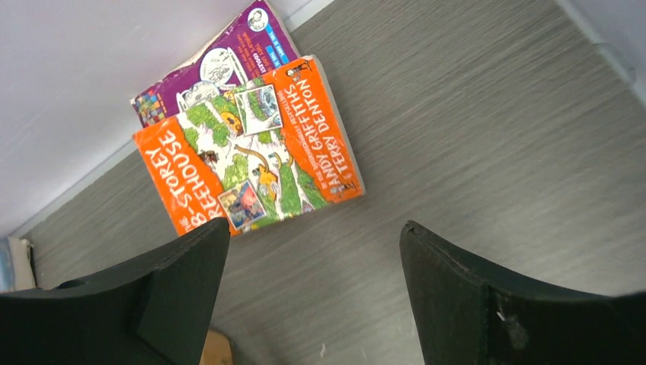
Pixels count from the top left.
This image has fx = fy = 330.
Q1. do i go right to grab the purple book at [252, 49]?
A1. No

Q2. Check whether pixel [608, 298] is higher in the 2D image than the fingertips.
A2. No

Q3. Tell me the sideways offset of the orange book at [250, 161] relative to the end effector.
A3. 6.0 cm to the left

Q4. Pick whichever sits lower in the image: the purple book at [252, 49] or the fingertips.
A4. The fingertips

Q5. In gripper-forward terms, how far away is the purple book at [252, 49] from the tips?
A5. 24.3 cm

